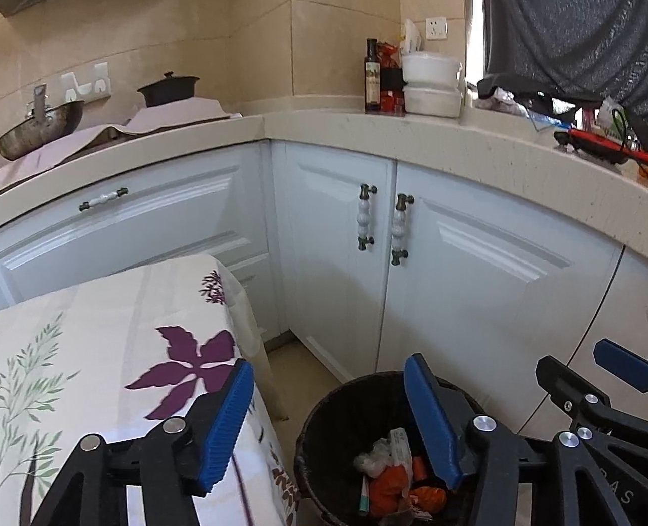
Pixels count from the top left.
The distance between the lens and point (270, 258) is 35 inches.
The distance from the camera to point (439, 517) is 12 inches.
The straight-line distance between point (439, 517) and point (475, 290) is 13 inches.
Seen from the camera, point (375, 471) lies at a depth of 15 inches.
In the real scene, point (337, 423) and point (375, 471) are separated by 4 inches, point to point.
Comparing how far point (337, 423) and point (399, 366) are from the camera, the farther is point (399, 366).
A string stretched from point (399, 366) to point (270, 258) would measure 19 inches.
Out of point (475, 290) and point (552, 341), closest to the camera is point (552, 341).
